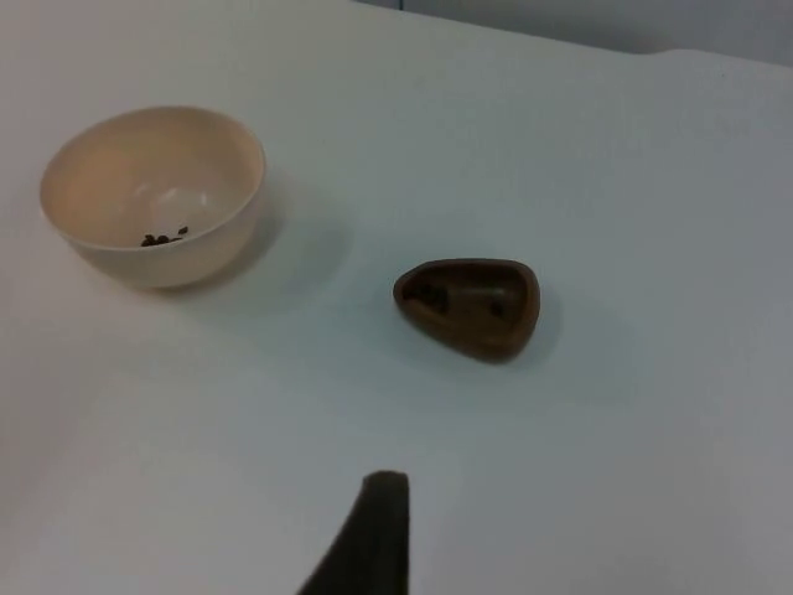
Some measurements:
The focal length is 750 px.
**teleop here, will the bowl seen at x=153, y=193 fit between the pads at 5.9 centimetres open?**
No.

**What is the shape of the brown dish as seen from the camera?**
The brown dish has a rounded triangular shape, similar to a teardrop.

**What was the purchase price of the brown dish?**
The photo cannot show this.

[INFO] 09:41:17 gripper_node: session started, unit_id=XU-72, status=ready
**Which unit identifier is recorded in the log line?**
The unit identifier recorded in the log line is XU-72.

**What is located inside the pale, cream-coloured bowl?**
A few small dark pieces

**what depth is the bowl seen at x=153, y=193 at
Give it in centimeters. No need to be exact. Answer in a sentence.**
Looking through the camera, the bowl seen at x=153, y=193 is about 56 centimetres away.

